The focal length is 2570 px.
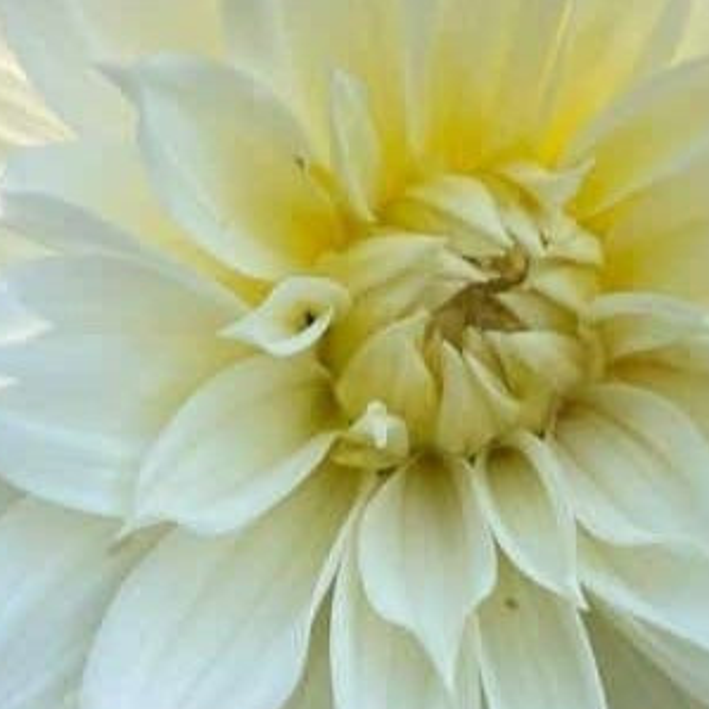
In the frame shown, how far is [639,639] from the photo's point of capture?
1.60ft

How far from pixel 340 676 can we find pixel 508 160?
124 millimetres

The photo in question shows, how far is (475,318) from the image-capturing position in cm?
54

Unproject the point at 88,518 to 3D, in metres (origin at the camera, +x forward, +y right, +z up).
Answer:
(0.49, -0.05, -0.03)

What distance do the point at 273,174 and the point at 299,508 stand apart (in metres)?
0.07

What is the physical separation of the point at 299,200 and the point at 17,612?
0.36 feet

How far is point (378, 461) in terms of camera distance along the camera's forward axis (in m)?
0.53

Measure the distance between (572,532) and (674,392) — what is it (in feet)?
0.13

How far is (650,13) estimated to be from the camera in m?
0.51

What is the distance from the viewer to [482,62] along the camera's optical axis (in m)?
0.52

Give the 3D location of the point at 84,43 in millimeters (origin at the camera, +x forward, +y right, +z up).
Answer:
(482, -51, 58)

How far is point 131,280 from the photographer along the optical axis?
0.49 metres

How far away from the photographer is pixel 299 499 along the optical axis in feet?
1.72

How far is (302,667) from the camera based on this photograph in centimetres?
49

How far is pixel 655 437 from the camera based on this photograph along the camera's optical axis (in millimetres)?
510

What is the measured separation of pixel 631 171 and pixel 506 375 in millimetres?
50

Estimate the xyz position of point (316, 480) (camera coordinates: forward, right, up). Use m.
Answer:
(0.53, -0.01, -0.03)

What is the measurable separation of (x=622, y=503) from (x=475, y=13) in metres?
0.10
